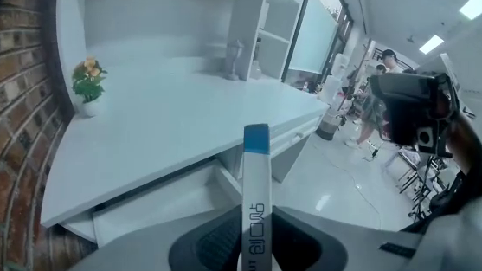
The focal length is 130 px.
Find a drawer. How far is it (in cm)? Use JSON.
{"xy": [166, 199], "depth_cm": 28.4}
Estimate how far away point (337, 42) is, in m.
2.28
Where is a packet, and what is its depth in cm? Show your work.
Location: (256, 209)
Edge pixels: (241, 213), (271, 214)
Size in the image = √((271 - 241)² + (214 - 213)²) = 30 px
Physical size ≈ 2.2 cm
Distance from the camera = focal length × physical size / size in the image = 130 × 2.2 / 30 = 9.5 cm
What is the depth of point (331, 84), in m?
2.15
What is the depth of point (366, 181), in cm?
129.7
